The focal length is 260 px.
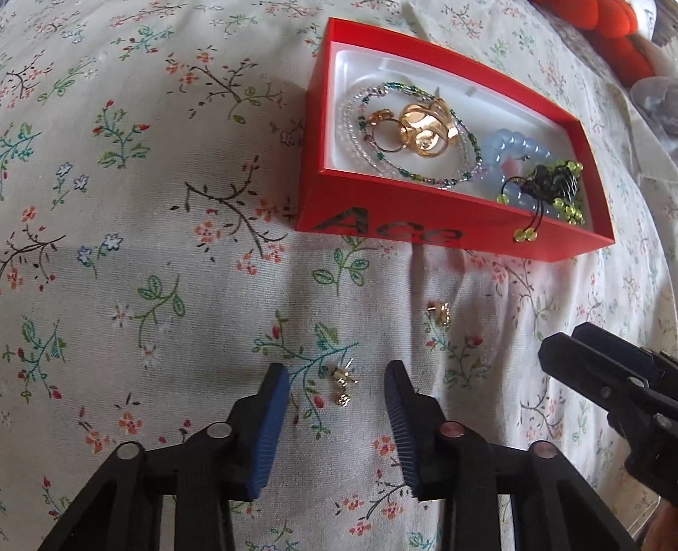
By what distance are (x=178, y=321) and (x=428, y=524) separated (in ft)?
0.539

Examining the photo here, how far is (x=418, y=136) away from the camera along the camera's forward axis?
12.3cm

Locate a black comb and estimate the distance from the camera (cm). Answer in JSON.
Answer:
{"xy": [547, 182], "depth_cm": 13.4}

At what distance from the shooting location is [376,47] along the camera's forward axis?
12.2cm

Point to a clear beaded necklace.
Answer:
(356, 140)

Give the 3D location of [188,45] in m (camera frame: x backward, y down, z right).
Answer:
(-0.137, -0.155, -0.098)

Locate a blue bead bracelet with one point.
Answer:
(512, 148)

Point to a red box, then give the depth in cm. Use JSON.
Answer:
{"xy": [406, 220], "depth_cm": 12.7}

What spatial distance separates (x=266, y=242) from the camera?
0.441ft

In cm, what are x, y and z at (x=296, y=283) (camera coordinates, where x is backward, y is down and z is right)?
(-13.7, -0.1, -1.9)

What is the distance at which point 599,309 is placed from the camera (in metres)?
0.200

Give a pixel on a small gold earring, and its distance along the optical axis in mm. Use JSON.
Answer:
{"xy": [342, 383], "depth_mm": 135}

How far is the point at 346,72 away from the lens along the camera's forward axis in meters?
0.122

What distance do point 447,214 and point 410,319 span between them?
5.7cm

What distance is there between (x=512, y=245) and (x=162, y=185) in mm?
181

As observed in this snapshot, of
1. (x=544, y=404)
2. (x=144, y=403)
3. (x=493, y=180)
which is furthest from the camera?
(x=544, y=404)

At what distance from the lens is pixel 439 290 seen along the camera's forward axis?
0.159 metres

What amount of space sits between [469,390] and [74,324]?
19.8 centimetres

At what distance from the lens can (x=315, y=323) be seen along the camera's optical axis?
0.135 m

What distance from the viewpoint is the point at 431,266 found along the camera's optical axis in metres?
0.160

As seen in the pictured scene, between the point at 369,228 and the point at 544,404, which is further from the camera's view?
the point at 544,404

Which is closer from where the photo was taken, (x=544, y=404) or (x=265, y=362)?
(x=265, y=362)
